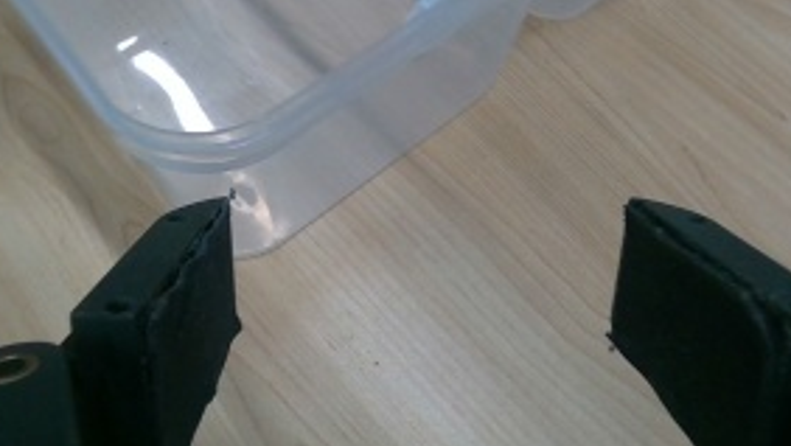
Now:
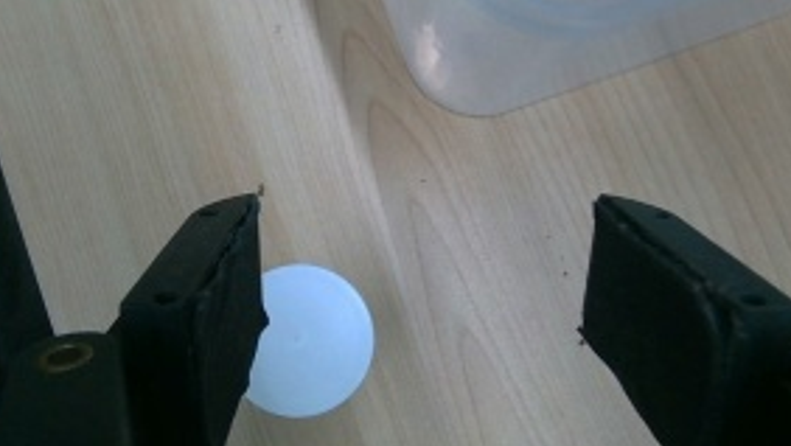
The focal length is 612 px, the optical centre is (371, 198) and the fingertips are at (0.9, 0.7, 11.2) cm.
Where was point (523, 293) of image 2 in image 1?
[344, 395]
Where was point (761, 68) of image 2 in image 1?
[478, 142]
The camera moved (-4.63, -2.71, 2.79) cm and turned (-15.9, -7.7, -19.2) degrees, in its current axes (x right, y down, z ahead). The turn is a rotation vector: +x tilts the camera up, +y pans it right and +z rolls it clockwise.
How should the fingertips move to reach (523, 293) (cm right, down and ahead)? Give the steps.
Same point in image 1: (344, 395)
Lens distortion: small
Corrected for the turn = (344, 395) rotated by (15.9, 7.7, 19.2) degrees = (392, 216)
Parallax in x = 392 - 523 = -131 px
Pixels from centre = 392 - 371 = 21 px
Depth = (focal length * move right - pixels from centre * move ahead) / parallax = (612 * (-4.63) - 21 * 2.79) / (-131) = (-2833.56 - 58.59) / (-131) = -2892.15 / (-131) = 22.1 cm
Right of the camera = (x - centre x) * depth / focal length = (523 - 371) * 22.1 / 612 = 5.5 cm
Down from the camera = (y - centre y) * depth / focal length = (293 - 198) * 22.1 / 612 = 3.4 cm
From the fingertips = (right, down, depth) - fingertips = (5.5, 3.4, 22.1) - (0.9, 0.7, 11.2) = (4.6, 2.7, 10.9) cm
Would the fingertips close on that exact spot? no
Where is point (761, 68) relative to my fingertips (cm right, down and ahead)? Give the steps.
Same point in image 1: (478, 142)
Lens distortion: small
Corrected for the turn = (478, 142) rotated by (15.9, 7.7, 19.2) degrees = (617, 17)
Parallax in x = 617 - 761 = -144 px
Pixels from centre = 617 - 371 = 246 px
Depth = (focal length * move right - pixels from centre * move ahead) / parallax = (612 * (-4.63) - 246 * 2.79) / (-144) = (-2833.56 - 686.34) / (-144) = -3519.9 / (-144) = 24.4 cm
Right of the camera ~ 15.7 cm
Down from the camera ~ -5.2 cm
From the fingertips = (right, down, depth) - fingertips = (15.7, -5.2, 24.4) - (0.9, 0.7, 11.2) = (14.8, -5.9, 13.2) cm
Would the fingertips close on that exact spot? no
